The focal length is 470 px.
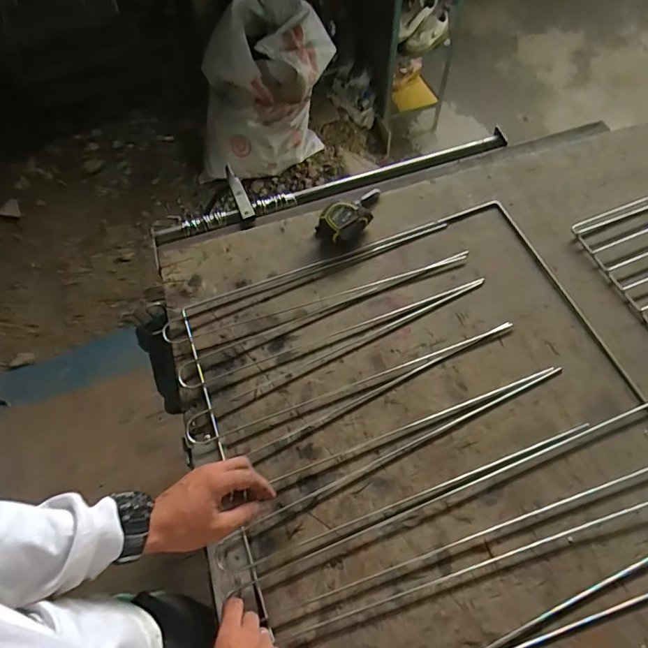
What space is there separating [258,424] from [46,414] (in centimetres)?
113.6

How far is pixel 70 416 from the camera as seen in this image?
146.5 centimetres

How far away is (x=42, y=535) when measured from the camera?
395 mm

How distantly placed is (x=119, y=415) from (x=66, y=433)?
0.169 m

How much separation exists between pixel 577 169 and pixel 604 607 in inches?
26.76

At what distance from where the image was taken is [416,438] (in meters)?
0.624

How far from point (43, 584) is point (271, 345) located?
39.5cm

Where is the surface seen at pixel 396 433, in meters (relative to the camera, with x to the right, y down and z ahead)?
(0.098, 0.148, 0.627)

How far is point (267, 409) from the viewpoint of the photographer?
65.5 centimetres

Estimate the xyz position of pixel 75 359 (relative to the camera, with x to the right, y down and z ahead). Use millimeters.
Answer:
(-840, 121, 1572)

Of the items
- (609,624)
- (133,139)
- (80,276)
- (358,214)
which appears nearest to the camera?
(609,624)

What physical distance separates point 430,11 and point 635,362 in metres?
2.372

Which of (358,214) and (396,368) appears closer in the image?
(396,368)

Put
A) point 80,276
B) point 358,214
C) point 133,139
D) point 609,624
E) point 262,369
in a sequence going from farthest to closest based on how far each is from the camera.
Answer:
point 133,139, point 80,276, point 358,214, point 262,369, point 609,624

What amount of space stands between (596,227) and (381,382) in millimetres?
456

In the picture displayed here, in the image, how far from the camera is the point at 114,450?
1450mm

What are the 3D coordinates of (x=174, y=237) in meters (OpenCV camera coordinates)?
(-0.271, -0.157, 0.846)

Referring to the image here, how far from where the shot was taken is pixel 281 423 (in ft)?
2.114

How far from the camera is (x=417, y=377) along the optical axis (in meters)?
0.666

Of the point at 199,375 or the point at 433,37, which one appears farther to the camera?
the point at 433,37

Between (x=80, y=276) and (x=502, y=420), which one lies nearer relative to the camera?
(x=502, y=420)

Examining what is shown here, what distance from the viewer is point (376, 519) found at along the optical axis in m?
0.574

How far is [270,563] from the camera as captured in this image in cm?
56.1
